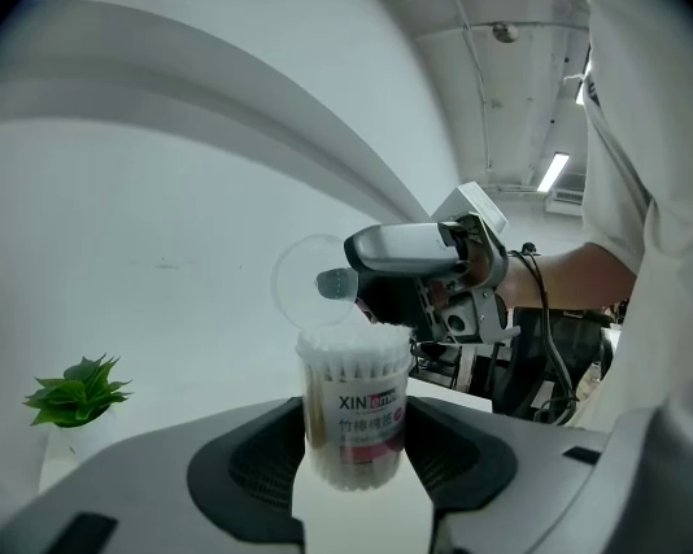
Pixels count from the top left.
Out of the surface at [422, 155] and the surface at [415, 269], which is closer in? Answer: surface at [415, 269]
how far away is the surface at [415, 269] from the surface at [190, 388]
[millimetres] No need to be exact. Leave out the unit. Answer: 537
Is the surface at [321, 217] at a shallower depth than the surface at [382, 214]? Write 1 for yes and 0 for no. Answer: 1
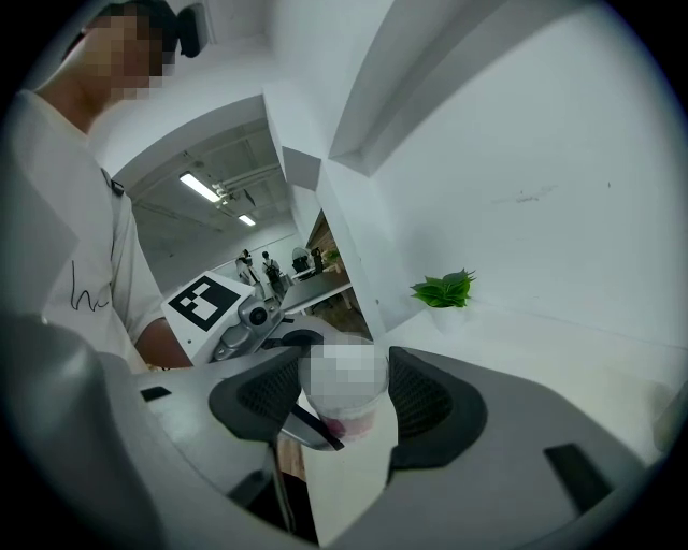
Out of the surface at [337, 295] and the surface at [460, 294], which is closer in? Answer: surface at [460, 294]
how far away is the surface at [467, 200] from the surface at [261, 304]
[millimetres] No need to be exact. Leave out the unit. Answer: 503
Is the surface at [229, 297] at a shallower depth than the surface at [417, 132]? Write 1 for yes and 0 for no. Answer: 1
